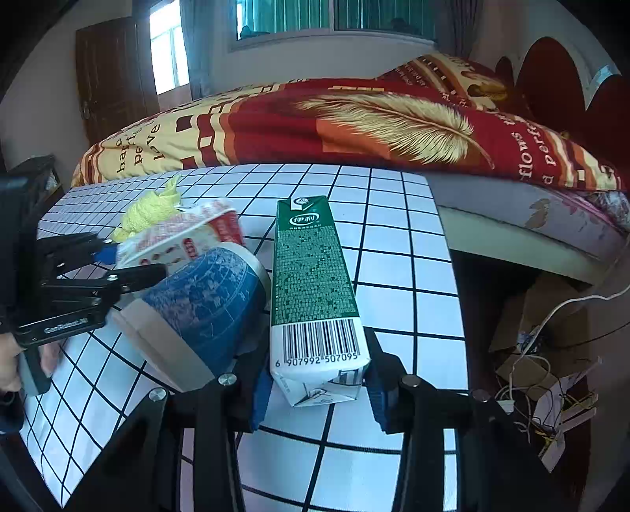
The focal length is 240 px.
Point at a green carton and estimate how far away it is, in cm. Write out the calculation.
Location: (311, 275)
Edge pixels: (271, 305), (354, 296)
Size in pixels = √((354 - 271)² + (305 - 296)²) = 83 px
Real size ≈ 3.8 cm
Distance from the camera = focal length × real size / size in pixels = 240 × 3.8 / 83 = 11.0 cm
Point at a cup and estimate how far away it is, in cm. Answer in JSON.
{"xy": [201, 307], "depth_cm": 10.8}
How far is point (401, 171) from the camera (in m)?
0.33
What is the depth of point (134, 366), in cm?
13.5
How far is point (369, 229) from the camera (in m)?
0.23
